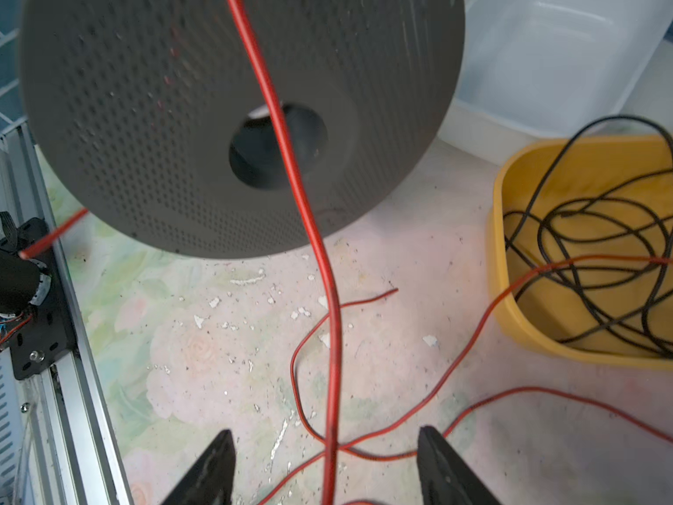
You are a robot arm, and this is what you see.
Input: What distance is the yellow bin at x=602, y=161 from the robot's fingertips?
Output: 30.8 centimetres
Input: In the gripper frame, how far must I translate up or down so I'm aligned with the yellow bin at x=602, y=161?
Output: up 5.7 centimetres
